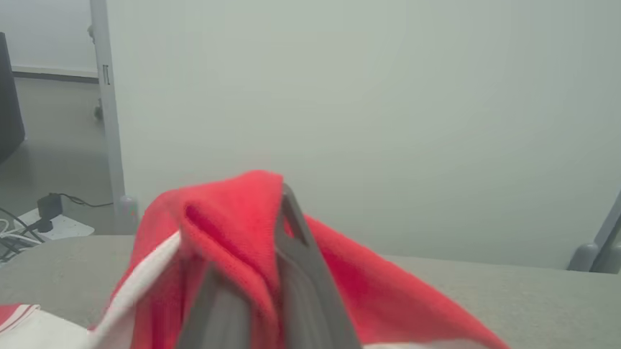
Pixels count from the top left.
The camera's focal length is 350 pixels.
the point at <297, 143> depth estimate:
0.64 meters.
distance from the point at <134, 43> to the point at <424, 14>:
0.47 meters.
the point at <422, 261> distance from lens:
0.44 meters.
the point at <35, 113> z distance from camera:
1.80 meters.
the point at <134, 43> depth:
0.55 meters.
